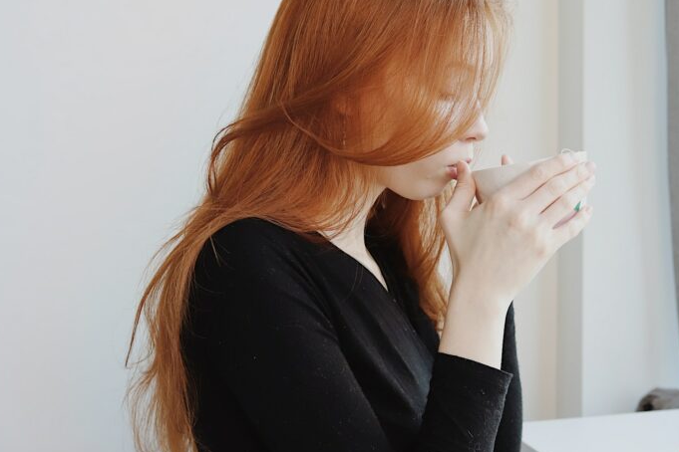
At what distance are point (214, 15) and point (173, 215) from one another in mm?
328

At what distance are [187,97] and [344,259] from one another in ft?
2.35

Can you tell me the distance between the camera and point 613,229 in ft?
6.02

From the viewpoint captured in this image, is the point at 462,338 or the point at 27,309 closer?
the point at 462,338

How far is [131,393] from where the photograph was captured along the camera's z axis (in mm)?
1680

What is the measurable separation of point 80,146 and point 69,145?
0.05 ft

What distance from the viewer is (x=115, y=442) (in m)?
1.73

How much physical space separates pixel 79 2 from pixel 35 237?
37cm

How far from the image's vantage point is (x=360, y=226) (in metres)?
1.19

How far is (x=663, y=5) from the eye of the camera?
5.98 feet

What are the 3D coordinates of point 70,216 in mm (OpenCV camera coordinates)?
(-422, -15, 1688)

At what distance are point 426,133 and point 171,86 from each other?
0.76 m

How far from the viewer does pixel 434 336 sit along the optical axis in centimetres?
126

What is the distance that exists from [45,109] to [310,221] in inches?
29.1

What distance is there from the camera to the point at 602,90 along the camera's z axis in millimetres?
1807

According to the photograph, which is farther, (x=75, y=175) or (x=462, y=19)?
(x=75, y=175)

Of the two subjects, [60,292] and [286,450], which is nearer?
[286,450]

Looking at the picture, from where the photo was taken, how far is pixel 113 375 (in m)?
1.73

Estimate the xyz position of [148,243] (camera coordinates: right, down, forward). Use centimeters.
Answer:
(-31, 3, 172)

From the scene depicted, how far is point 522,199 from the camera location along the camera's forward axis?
1.05 metres

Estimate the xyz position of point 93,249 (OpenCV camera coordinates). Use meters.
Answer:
(-0.39, 0.04, 1.70)
